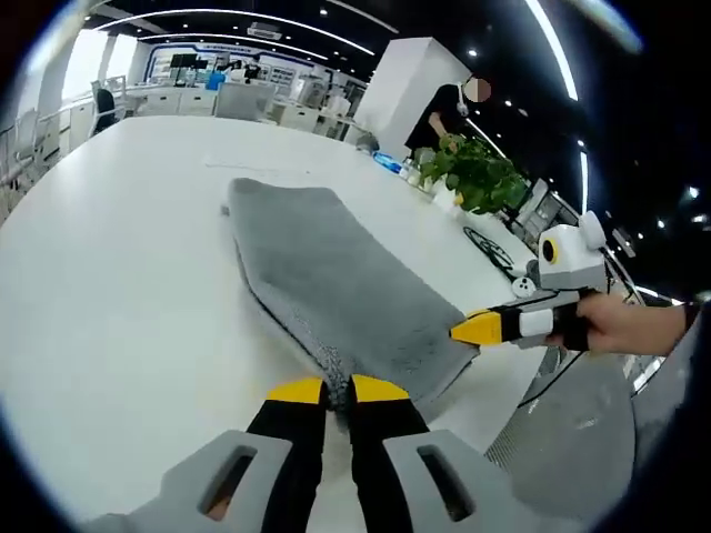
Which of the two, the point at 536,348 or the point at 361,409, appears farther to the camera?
the point at 536,348

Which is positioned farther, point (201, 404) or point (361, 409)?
point (201, 404)

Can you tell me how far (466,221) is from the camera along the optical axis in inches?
32.50

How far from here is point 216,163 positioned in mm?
382

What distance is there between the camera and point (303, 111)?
220.7 centimetres

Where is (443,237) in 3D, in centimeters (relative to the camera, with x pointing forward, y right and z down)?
(55.5, 24.3, -8.3)

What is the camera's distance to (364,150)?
3.313ft

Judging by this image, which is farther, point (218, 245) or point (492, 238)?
point (492, 238)

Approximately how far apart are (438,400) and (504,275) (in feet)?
1.782

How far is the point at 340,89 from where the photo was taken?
4972 millimetres

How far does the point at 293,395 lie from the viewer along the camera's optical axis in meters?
0.086

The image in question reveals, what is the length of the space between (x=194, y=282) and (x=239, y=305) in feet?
0.168

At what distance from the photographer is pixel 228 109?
163.7cm

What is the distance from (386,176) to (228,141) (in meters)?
0.542

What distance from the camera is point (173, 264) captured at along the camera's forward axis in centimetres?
18.8

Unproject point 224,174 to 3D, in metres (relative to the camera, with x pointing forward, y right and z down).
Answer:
(0.361, -0.222, -0.173)

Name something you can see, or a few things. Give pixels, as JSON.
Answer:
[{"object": "white table", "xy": [122, 255]}, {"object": "grey towel", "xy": [333, 283]}]

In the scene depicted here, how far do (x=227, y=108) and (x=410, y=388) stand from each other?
8.164ft
